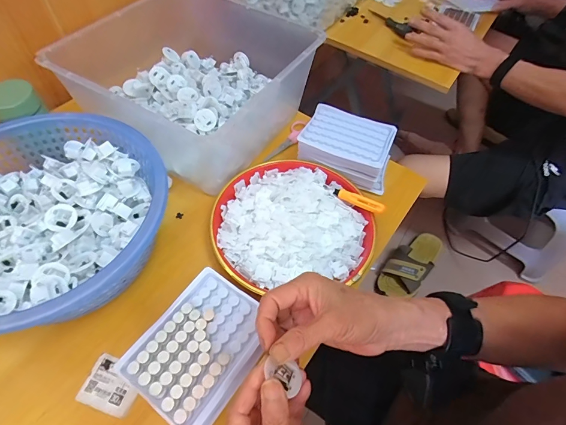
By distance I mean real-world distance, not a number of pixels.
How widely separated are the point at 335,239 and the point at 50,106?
0.600m

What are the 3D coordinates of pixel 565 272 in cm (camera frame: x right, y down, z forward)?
(114.9, 24.5, 137.2)

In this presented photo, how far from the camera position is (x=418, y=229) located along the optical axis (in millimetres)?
1073

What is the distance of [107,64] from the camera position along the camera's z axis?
0.646 meters

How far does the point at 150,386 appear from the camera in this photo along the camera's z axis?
30.3cm

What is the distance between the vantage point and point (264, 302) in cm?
27.8

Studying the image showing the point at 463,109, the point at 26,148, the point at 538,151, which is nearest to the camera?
the point at 26,148

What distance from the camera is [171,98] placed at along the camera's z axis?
1.800 feet

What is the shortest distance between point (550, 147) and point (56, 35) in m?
0.996

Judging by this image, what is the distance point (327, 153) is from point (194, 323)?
0.300m

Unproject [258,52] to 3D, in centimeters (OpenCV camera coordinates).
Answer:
(-4.5, -28.8, 60.7)

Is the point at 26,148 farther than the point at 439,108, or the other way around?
the point at 439,108

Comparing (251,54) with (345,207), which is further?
(251,54)

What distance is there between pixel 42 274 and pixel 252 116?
34.9 centimetres

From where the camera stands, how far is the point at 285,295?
28.2 centimetres

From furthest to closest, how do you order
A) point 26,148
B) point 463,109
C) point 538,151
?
point 463,109 → point 538,151 → point 26,148

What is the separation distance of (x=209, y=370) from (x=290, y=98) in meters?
0.449

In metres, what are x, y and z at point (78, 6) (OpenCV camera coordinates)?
(-0.357, -0.359, 0.589)

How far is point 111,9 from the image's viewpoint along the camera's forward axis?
28.35 inches

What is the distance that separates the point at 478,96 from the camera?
39.69 inches

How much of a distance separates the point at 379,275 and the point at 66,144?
817mm

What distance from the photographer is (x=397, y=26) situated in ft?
2.556

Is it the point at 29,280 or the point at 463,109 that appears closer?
the point at 29,280
